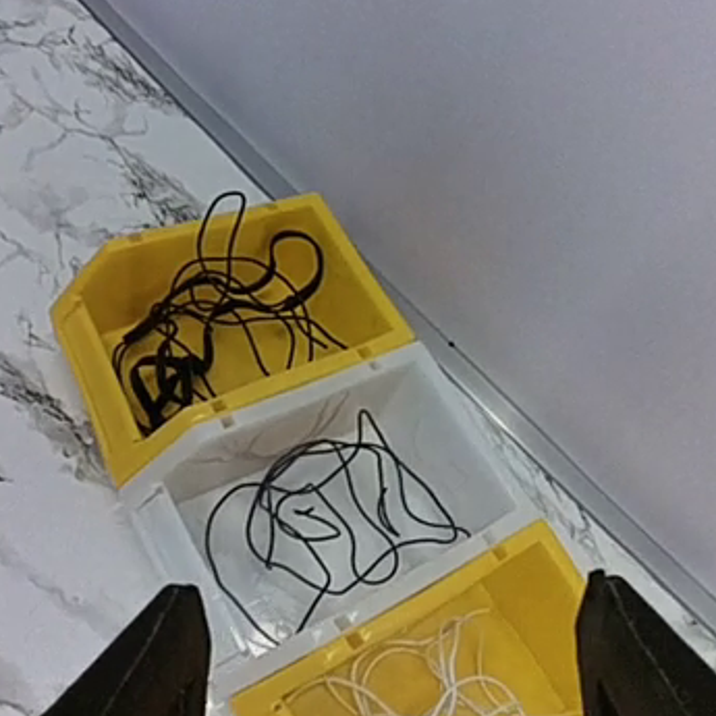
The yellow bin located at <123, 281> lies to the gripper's left.
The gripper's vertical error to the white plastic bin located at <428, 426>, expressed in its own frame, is 17.3 centimeters down.
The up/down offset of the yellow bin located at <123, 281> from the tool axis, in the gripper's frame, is 10.1 centimeters down.
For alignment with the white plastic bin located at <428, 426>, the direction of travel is right.
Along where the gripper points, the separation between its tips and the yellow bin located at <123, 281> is 29.3 centimeters.
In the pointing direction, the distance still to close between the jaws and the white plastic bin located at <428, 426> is 25.5 centimeters.
